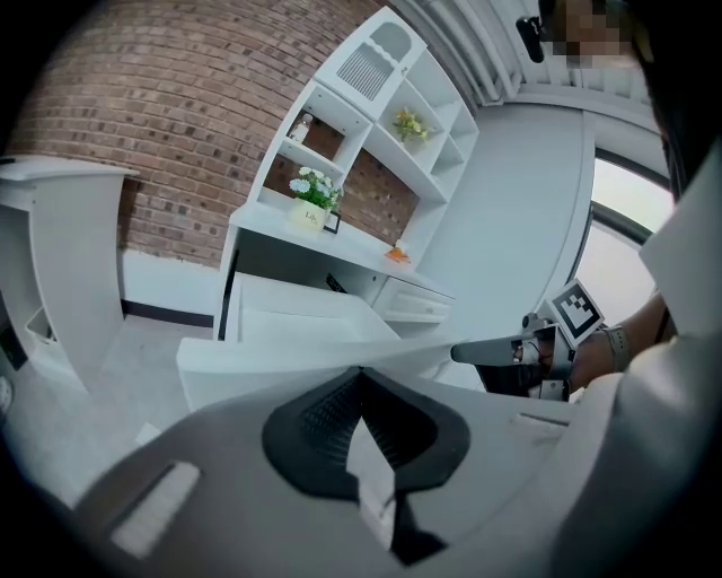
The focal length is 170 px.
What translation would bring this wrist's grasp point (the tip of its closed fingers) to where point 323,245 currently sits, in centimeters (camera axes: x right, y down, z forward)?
(-8.4, -13.3, 22.5)

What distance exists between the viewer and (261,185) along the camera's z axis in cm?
47.5

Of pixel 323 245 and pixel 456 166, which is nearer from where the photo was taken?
pixel 323 245

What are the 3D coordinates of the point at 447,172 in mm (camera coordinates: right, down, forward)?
(609, -793, 993)

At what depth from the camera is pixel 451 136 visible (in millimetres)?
966

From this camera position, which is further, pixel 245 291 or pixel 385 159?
pixel 385 159

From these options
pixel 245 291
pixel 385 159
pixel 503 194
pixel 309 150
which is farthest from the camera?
pixel 503 194

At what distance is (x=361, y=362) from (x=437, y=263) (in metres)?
1.290

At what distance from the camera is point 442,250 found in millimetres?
1223

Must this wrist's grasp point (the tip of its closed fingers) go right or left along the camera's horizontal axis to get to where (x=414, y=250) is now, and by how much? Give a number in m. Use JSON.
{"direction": "right", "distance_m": 0.365}

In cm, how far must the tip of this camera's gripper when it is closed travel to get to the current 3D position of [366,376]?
1.7

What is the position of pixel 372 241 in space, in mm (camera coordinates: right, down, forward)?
(83, -298, 1130)

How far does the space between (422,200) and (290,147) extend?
0.984 m

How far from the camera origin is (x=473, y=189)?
3.601 ft

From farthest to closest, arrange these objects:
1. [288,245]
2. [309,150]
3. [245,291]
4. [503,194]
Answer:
[503,194]
[288,245]
[309,150]
[245,291]

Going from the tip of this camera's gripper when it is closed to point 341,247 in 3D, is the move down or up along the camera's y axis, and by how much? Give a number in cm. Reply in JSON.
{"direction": "up", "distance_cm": 15.0}

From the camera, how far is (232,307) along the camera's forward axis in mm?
226

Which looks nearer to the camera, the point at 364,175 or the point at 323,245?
the point at 323,245

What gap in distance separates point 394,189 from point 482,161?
2.774 ft

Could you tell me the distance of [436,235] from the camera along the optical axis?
1.280 m

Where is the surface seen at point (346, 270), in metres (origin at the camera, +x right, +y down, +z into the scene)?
(-0.052, -0.055, 0.637)

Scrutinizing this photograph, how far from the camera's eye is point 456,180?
3.137 feet

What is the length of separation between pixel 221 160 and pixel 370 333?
966 millimetres

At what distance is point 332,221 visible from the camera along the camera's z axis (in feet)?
2.898

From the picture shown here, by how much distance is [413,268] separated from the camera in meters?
1.124

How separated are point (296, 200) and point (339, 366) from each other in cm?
53.4

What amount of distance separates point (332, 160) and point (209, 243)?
30.70 inches
